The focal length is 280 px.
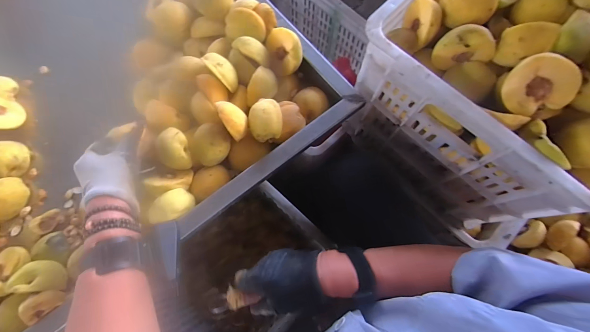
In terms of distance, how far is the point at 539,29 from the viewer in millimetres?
313

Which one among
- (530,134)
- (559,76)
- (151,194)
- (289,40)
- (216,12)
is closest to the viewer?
(559,76)

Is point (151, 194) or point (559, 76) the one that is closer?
point (559, 76)

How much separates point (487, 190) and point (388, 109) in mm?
190

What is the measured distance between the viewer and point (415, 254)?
363mm

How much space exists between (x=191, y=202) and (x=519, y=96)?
437mm

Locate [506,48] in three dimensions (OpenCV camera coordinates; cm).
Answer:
(25.3, -14.1, 33.7)

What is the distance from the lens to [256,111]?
15.91 inches

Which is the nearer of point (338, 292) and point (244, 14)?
point (338, 292)

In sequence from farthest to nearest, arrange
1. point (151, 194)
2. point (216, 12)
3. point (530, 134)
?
point (216, 12) → point (151, 194) → point (530, 134)

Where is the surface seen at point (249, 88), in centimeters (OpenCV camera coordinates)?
(-7.2, -12.0, 43.1)

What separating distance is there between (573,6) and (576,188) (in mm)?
222

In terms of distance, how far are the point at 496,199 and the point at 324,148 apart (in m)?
0.315

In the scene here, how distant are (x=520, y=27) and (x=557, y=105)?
0.097 m

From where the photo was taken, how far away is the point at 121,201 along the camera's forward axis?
0.322 meters

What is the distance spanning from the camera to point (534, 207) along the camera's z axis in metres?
0.374

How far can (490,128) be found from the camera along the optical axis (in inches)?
12.96

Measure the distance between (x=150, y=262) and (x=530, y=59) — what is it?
47.6 centimetres

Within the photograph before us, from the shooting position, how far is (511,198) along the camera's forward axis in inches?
15.51

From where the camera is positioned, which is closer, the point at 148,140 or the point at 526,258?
the point at 526,258

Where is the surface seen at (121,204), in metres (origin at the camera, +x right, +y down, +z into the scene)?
(-0.201, 0.044, 0.319)

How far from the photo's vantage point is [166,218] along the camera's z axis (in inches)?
15.17

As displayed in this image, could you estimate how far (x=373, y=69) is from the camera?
414 millimetres
